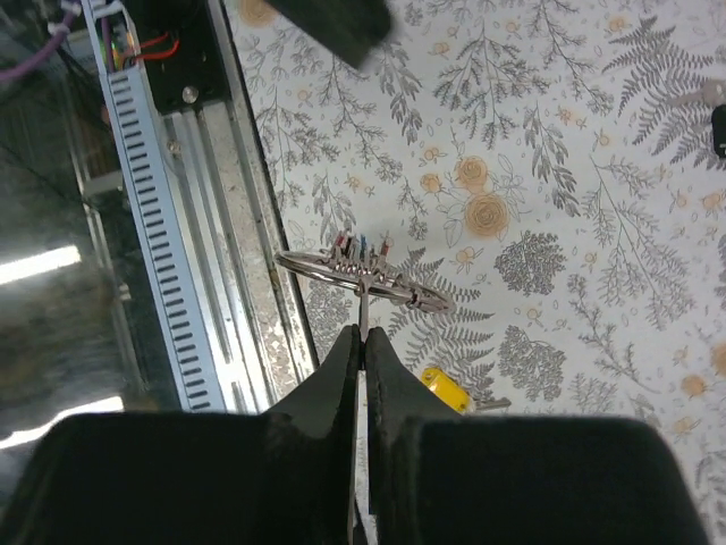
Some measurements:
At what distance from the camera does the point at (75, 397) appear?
414 mm
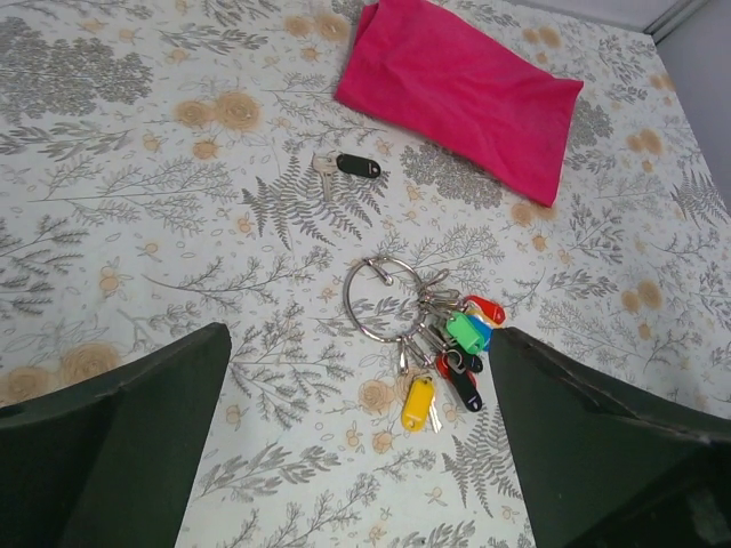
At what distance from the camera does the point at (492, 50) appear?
574 mm
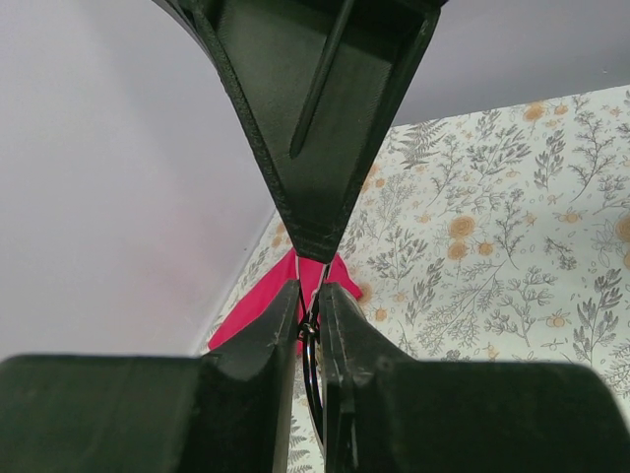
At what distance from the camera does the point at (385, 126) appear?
113 mm
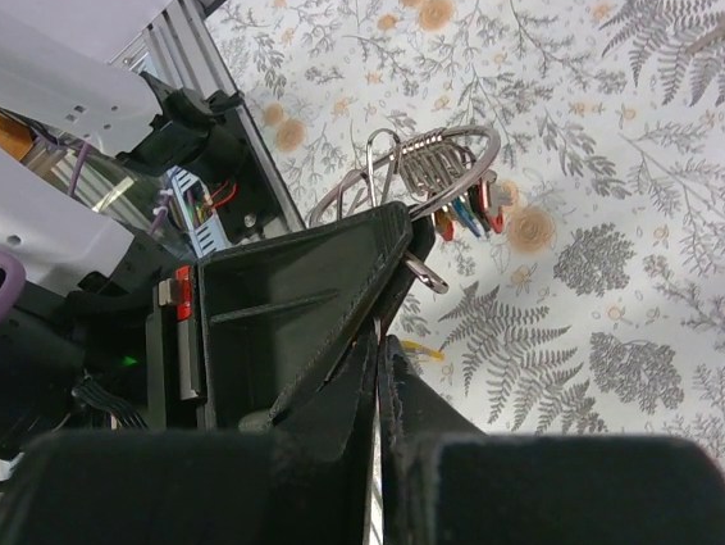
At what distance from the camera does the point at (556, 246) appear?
415 mm
